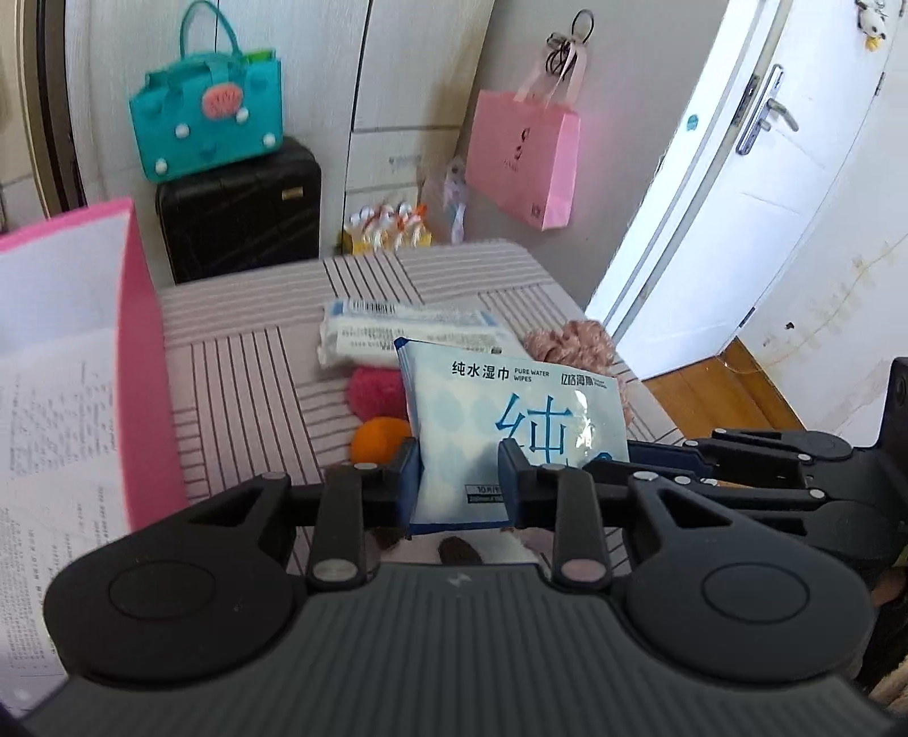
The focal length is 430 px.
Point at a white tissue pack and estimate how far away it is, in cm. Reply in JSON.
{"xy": [357, 331], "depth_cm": 25.4}
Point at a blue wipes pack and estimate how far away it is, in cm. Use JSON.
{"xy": [468, 400], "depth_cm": 15.6}
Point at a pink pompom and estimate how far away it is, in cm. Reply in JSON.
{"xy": [373, 390], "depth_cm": 24.4}
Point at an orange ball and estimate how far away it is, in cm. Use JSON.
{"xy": [376, 441], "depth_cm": 22.1}
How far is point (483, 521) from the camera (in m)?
0.134
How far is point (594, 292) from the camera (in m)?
0.850
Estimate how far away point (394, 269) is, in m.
0.373
